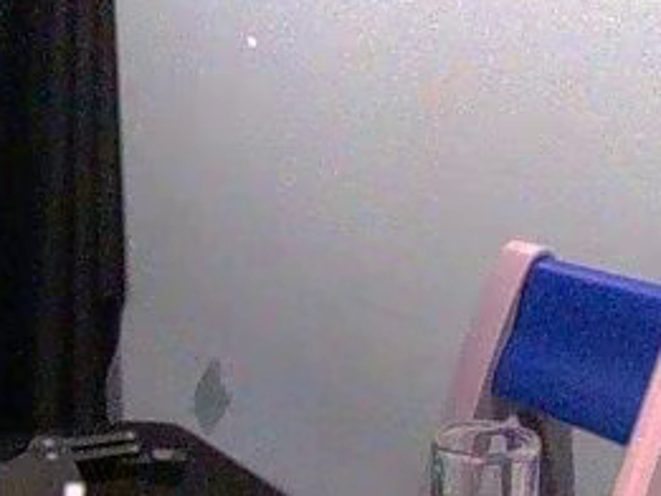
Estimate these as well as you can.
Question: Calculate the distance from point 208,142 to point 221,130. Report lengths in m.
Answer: 0.028 m.

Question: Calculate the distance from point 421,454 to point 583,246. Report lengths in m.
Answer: 0.211 m.

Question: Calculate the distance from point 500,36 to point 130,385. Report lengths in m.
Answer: 0.647 m.

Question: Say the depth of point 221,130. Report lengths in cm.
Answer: 92.5 cm.

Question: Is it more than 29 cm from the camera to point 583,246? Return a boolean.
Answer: True

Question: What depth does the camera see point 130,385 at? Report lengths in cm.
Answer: 111.2 cm.

